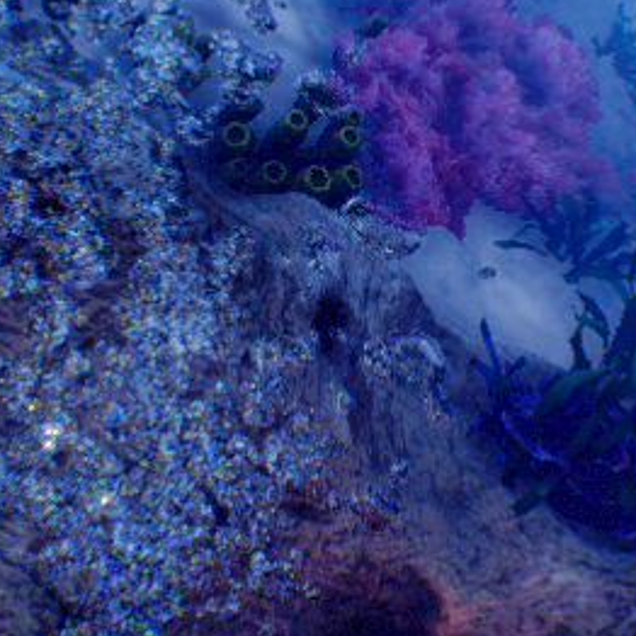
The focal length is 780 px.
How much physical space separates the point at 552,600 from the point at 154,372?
1.92 meters

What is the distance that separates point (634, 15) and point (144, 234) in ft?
27.7

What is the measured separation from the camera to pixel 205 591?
3.07m

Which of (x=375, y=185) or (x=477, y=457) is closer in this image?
(x=477, y=457)

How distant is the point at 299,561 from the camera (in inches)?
128

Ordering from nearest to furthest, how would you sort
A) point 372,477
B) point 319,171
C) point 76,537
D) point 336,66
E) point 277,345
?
point 76,537
point 277,345
point 372,477
point 319,171
point 336,66

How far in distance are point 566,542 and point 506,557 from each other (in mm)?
317

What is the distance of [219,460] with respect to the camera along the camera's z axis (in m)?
2.94

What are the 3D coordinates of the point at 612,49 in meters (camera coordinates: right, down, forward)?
(3.16, -2.88, 7.81)

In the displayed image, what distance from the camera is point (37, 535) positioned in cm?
239

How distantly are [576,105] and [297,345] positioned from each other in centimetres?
530

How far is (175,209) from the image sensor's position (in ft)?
8.63

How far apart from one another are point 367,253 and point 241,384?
1335 mm

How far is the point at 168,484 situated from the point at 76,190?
3.49 ft

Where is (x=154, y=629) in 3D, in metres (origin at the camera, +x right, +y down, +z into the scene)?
(-0.57, 1.07, 3.04)

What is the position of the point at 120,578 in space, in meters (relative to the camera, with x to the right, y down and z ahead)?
(-0.62, 0.79, 2.67)

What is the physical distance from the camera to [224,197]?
3.82 metres

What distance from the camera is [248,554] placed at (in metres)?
3.15

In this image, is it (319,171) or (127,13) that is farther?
(127,13)

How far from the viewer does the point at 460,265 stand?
17.9 ft

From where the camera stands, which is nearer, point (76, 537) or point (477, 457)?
point (76, 537)

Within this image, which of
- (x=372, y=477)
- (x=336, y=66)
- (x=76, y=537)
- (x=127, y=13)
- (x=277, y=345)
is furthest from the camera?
(x=336, y=66)

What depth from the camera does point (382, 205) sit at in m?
5.12
